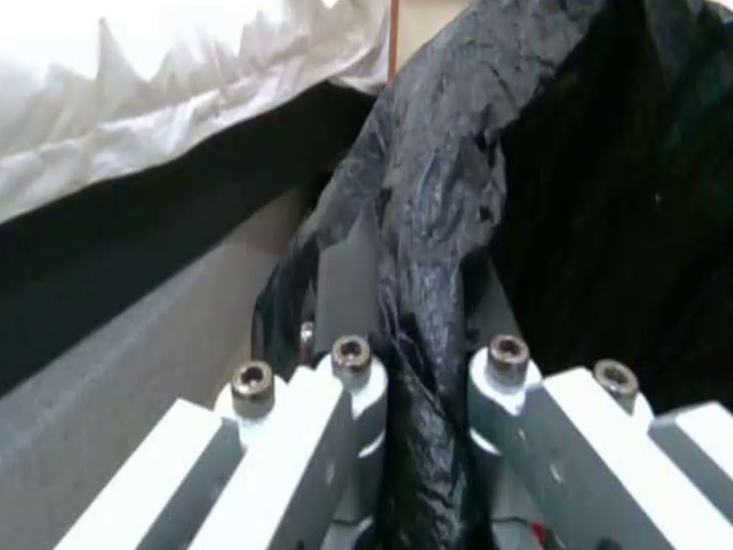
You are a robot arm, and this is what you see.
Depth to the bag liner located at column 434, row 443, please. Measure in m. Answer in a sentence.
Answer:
From the viewpoint of this photo, the bag liner located at column 434, row 443 is 0.095 m away.
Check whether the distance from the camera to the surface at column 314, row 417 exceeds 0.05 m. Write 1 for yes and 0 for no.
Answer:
1
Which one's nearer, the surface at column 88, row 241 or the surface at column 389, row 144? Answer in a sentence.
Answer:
Of the surface at column 88, row 241 and the surface at column 389, row 144, the one in front from the camera's view is the surface at column 389, row 144.
